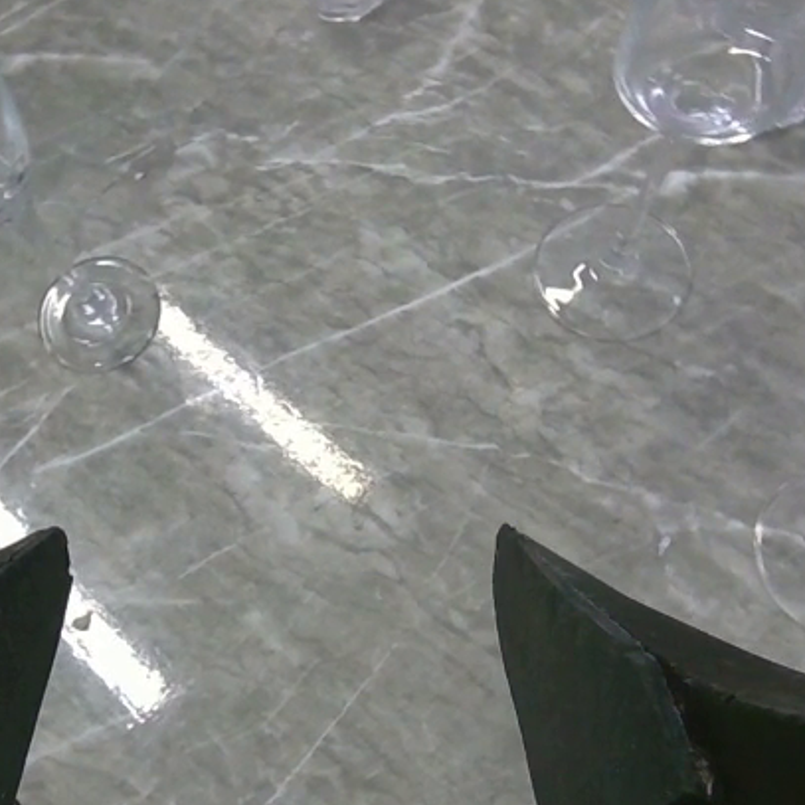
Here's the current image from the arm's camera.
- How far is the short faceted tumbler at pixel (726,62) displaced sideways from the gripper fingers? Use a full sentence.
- With respect to the gripper tips, the lateral displacement of the short faceted tumbler at pixel (726,62) is 13.9 centimeters to the right.
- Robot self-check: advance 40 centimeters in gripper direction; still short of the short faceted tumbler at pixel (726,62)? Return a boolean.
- false
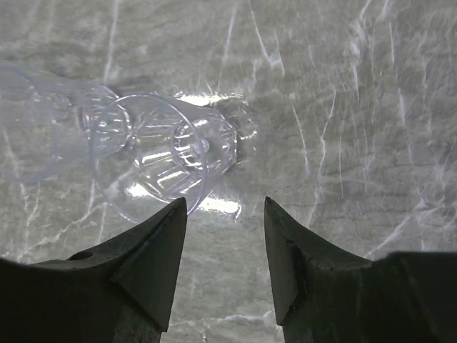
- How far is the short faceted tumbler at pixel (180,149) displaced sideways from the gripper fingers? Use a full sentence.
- With respect to the gripper tips, the lateral displacement of the short faceted tumbler at pixel (180,149) is 4.5 centimeters to the left.
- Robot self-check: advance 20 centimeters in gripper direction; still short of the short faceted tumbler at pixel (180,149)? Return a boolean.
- false
